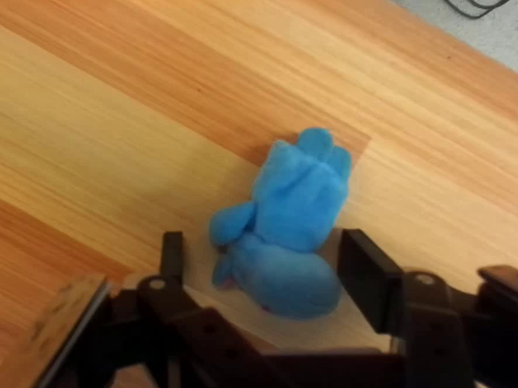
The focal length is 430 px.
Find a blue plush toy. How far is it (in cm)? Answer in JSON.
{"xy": [273, 230], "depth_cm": 15.0}
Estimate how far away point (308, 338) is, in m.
0.170
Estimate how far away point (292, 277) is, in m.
0.145
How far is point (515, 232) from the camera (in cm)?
16.7
